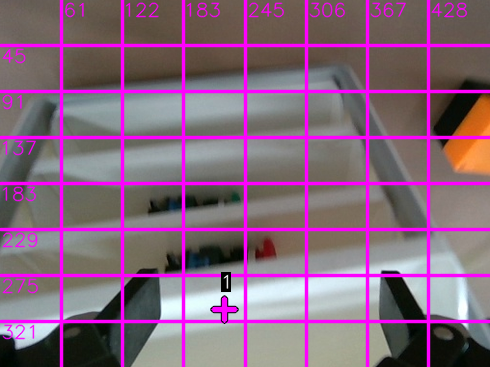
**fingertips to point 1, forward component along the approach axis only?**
Around 3.1 centimeters

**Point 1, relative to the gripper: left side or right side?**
Left

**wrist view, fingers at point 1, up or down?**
Down

